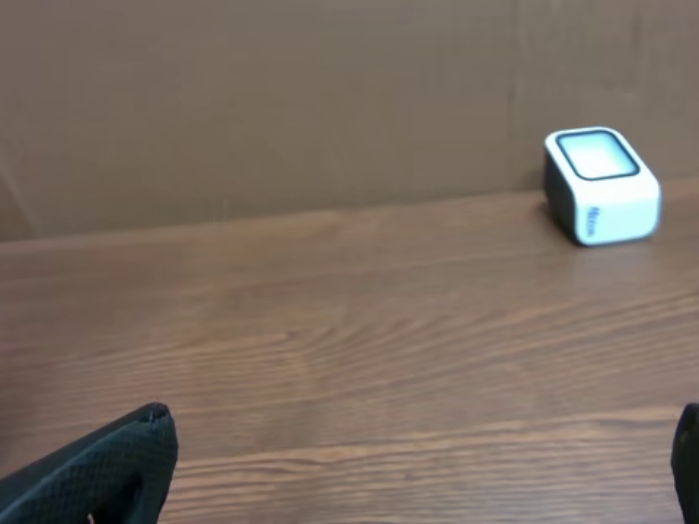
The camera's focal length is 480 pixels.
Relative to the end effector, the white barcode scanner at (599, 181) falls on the right.
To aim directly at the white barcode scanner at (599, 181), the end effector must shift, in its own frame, down.
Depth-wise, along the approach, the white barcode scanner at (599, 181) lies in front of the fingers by 39.5 centimetres.
